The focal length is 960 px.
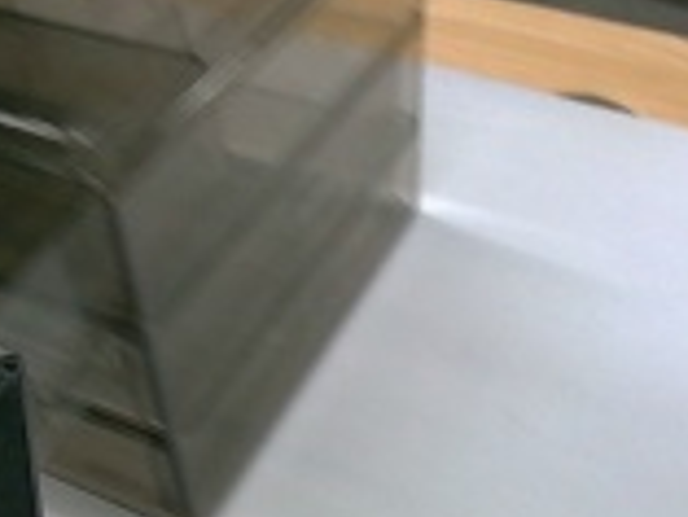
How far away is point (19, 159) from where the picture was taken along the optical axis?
0.163 m

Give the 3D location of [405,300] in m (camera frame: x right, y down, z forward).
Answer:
(0.018, 0.013, 0.279)

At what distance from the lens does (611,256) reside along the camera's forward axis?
0.950ft

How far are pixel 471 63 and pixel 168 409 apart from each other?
0.872 feet

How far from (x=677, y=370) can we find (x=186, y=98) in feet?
0.513

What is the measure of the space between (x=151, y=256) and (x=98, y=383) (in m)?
0.041

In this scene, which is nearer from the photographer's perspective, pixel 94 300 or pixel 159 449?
pixel 94 300

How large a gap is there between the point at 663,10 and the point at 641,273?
1478mm

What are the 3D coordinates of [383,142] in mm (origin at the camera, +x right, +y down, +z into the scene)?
(11, -31, 262)

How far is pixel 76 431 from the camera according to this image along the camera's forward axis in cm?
21.4

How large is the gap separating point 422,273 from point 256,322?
0.082 m

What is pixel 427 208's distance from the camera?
31.0 centimetres

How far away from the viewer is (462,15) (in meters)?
0.445

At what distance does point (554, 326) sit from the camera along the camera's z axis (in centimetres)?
26.9

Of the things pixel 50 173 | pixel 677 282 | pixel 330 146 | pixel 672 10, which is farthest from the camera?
pixel 672 10

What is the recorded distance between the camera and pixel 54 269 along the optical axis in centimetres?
17.7

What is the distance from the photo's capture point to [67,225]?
0.166 m

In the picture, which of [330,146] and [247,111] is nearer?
[247,111]

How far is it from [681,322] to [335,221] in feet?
0.343

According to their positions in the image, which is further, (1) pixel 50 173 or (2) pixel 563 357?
(2) pixel 563 357

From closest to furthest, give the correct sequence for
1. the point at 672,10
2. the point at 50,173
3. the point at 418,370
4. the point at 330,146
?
the point at 50,173, the point at 330,146, the point at 418,370, the point at 672,10

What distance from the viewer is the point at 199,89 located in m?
0.173

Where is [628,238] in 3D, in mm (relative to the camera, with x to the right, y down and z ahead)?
(88, -6, 295)
